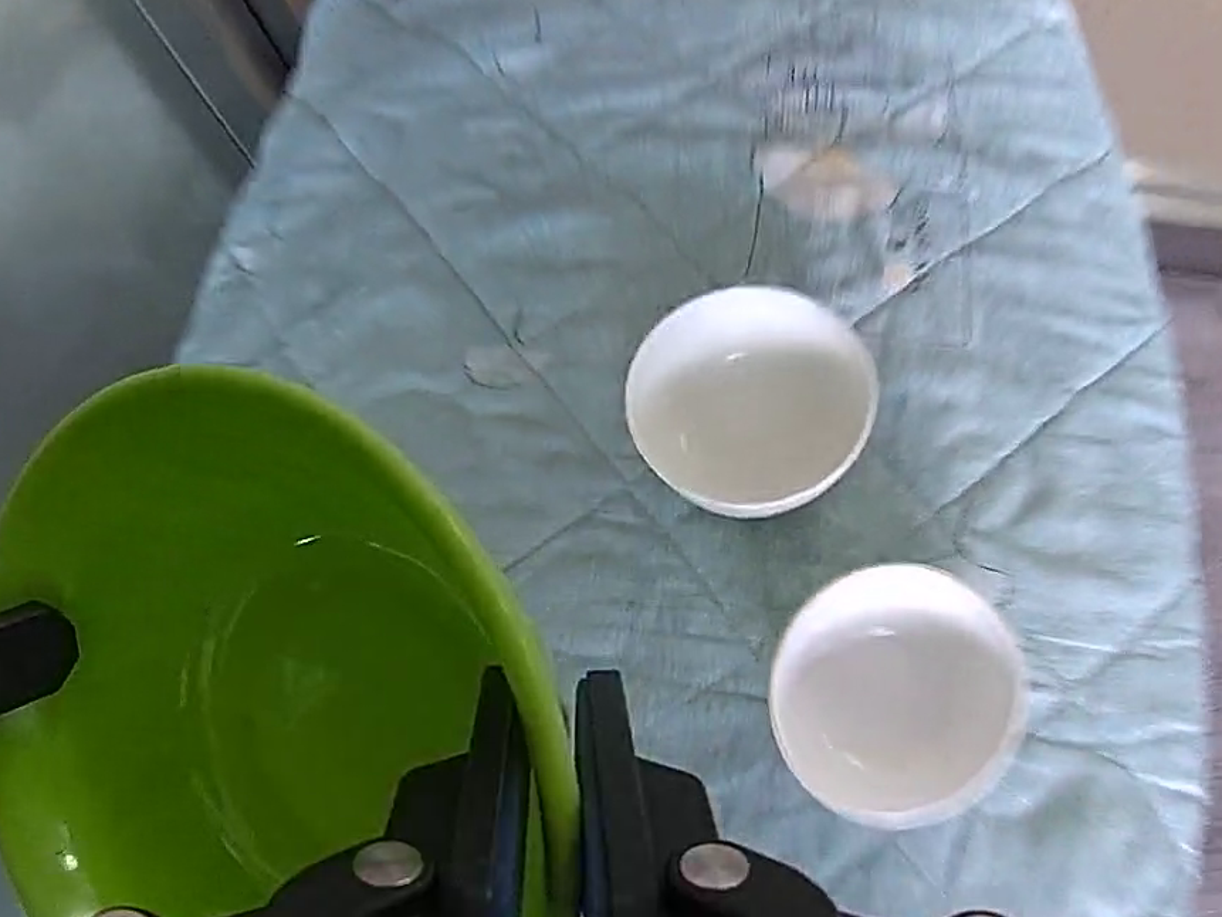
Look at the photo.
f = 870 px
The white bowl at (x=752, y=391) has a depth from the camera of 41 cm.
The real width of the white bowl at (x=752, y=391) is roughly 11 cm.
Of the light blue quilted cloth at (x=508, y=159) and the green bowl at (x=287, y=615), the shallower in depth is the green bowl.
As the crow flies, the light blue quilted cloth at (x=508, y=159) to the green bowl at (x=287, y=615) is 43 cm.
